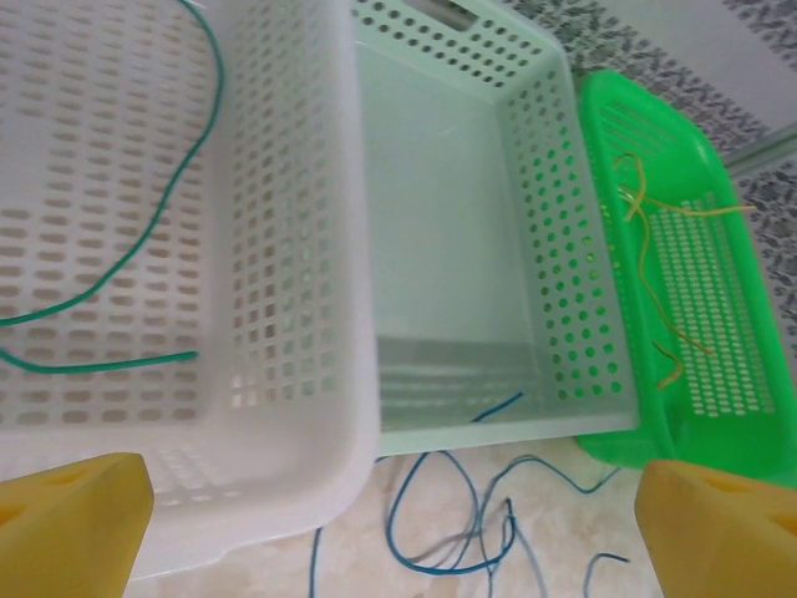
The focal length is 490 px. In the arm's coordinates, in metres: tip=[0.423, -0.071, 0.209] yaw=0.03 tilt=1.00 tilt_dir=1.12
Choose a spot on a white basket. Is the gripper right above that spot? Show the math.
White basket: at (288, 251)
Spot straight below the gripper: (228, 489)
Offset right in the picture: about 0.024 m
Offset up in the picture: about 0.110 m
Picture right, in the arm's axes = (cos(yaw), sin(yaw)) = (cos(0.03), sin(0.03)) = (1.000, 0.030)
Picture up, in the arm's axes = (-sin(yaw), cos(yaw)) = (-0.030, 1.000)
Move = offset right * picture right + offset up * picture up = 0.024 * (1.000, 0.030) + 0.110 * (-0.030, 1.000) = (0.021, 0.111) m
Goal = tip + move = (0.423, -0.071) + (0.021, 0.111) = (0.444, 0.040) m
Length of the move = sqrt(0.021^2 + 0.111^2) = 0.113 m
Lined up (within 0.02 m)? 0.113 >= 0.02, so no
